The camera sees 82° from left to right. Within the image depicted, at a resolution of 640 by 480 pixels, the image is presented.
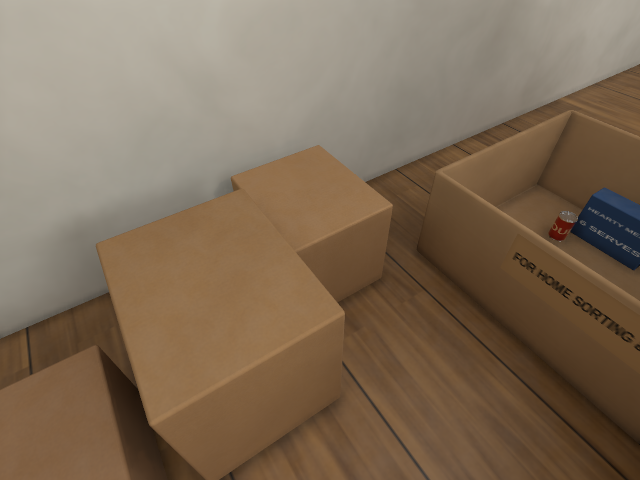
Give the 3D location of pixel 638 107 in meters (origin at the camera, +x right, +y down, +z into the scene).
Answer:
(1.863, -0.775, 2.149)

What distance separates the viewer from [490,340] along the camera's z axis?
44.23 inches

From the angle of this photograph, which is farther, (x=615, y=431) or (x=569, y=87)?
(x=569, y=87)

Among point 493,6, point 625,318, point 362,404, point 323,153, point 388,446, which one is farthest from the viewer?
point 493,6

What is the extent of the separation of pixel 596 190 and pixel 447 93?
2.347 ft

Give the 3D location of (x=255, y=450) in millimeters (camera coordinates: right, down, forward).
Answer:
(-157, 511, 892)

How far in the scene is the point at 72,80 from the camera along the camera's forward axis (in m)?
0.864

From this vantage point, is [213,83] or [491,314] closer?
[213,83]

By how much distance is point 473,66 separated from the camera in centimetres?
162.6

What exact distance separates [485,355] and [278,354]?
721 mm

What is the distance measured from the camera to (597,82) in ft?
7.868

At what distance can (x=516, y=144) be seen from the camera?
129.4cm

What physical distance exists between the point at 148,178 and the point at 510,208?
53.85 inches

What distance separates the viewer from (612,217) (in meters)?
1.263

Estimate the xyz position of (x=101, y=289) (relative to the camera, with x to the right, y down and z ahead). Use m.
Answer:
(-0.747, 0.169, 1.256)

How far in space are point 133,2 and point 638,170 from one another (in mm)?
1626

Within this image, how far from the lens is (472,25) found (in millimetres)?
1472

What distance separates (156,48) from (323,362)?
86.2 cm

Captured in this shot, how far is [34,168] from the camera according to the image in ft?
3.050

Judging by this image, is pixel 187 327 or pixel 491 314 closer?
pixel 187 327

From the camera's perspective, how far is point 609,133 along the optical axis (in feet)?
4.296

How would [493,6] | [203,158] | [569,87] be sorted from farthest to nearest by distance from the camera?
[569,87] > [493,6] > [203,158]

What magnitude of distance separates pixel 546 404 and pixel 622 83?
7.957ft
